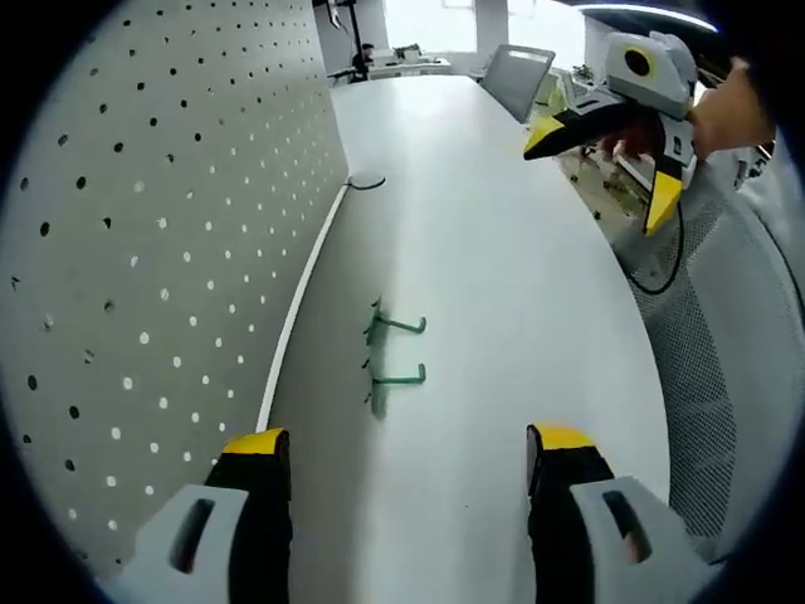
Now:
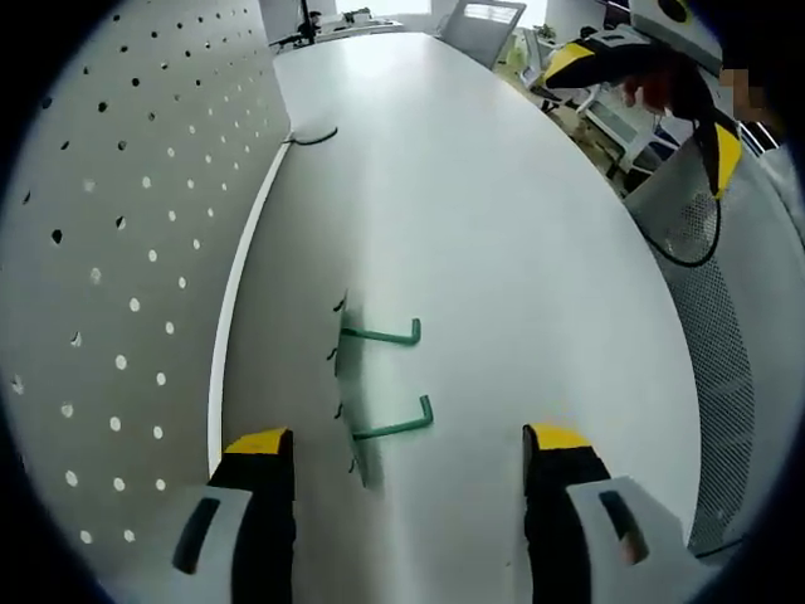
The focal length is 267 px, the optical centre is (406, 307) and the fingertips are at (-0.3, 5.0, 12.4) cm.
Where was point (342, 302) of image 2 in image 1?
[378, 301]
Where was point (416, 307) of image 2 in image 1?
[427, 310]
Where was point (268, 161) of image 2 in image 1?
[328, 204]
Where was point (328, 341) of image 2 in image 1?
[365, 324]
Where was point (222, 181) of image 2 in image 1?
[281, 208]
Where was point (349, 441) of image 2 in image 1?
[369, 382]
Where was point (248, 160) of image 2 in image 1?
[305, 194]
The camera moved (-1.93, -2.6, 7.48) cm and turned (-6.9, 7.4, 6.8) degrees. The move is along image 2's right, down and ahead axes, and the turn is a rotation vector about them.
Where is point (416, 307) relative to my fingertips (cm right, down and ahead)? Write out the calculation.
Match in image 1: (427, 310)
Lens distortion: small
With the camera's turn undone = (427, 310) rotated by (6.9, -7.4, -6.8) degrees = (391, 277)
Parallax in y = 277 - 307 = -30 px
Pixels from centre = 277 - 307 = -30 px
Depth = (focal length · move down - pixels from centre · move ahead) / parallax = (267 · (-2.6) - (-30) · 7.48) / (-30) = (-694.2 - (-224.4)) / (-30) = -469.8 / (-30) = 15.7 cm
Right of the camera = (x - centre x) · depth / focal length = (416 - 406) · 15.7 / 267 = 0.6 cm
Down from the camera = (y - centre y) · depth / focal length = (307 - 307) · 15.7 / 267 = 0.0 cm
From the fingertips = (right, down, depth) - fingertips = (0.6, 0.0, 15.7) - (-0.3, 5.0, 12.4) = (0.9, -5.0, 3.3) cm
Between the fingers? no
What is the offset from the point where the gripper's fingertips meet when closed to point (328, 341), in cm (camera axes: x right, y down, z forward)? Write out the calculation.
Match in image 1: (365, 324)
Lens distortion: small
With the camera's turn undone = (365, 324) rotated by (6.9, -7.4, -6.8) degrees = (329, 299)
Parallax in y = 299 - 341 = -42 px
Pixels from centre = 299 - 307 = -8 px
Depth = (focal length · move down - pixels from centre · move ahead) / parallax = (267 · (-2.6) - (-8) · 7.48) / (-42) = (-694.2 - (-59.84)) / (-42) = -634.36 / (-42) = 15.1 cm
Right of the camera = (x - centre x) · depth / focal length = (328 - 406) · 15.1 / 267 = -4.4 cm
Down from the camera = (y - centre y) · depth / focal length = (341 - 307) · 15.1 / 267 = 1.9 cm
From the fingertips = (right, down, depth) - fingertips = (-4.4, 1.9, 15.1) - (-0.3, 5.0, 12.4) = (-4.1, -3.1, 2.7) cm
Between the fingers? no
